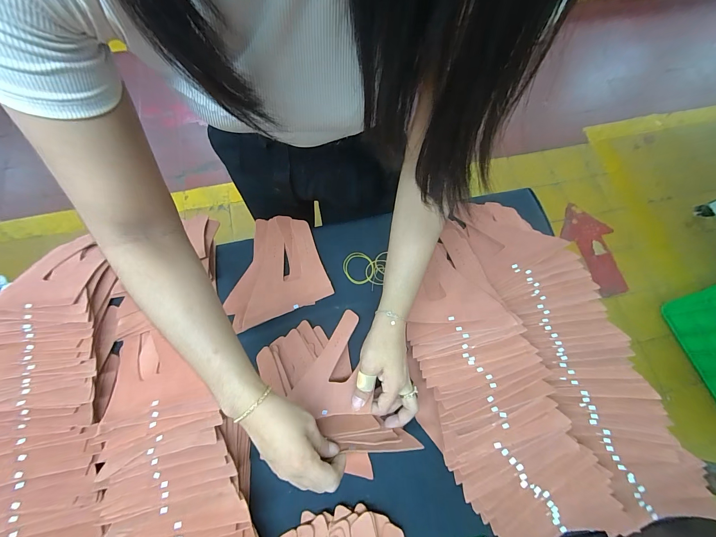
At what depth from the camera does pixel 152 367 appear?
0.438m

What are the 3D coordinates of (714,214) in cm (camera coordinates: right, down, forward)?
(159.1, -24.2, 135.5)

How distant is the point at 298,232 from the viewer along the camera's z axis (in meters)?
0.539

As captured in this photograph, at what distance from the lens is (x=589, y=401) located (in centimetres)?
41.8

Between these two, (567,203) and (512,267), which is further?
(567,203)

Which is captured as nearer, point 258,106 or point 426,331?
point 258,106

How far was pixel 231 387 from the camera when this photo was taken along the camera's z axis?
0.311 metres

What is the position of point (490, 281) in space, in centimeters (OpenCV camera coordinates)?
(20.7, 2.0, 47.5)

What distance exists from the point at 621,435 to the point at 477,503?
21.1 cm

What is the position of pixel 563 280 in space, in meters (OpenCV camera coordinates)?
(0.312, 0.018, 0.461)

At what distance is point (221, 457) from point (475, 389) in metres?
0.342

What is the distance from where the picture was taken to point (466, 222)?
559 mm

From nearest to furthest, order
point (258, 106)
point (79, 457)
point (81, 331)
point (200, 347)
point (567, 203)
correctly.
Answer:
point (258, 106)
point (200, 347)
point (79, 457)
point (81, 331)
point (567, 203)

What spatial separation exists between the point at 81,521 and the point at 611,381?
691 millimetres

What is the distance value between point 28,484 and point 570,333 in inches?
28.82

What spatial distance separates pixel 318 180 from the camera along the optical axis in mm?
479

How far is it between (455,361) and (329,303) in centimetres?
21.5

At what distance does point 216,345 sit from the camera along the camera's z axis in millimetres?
314

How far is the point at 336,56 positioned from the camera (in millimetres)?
222

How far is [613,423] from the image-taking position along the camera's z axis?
15.86 inches

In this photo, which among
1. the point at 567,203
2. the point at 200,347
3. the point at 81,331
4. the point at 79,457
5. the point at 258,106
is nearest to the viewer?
the point at 258,106

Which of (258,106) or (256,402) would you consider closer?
(258,106)

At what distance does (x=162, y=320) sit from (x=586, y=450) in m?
0.524
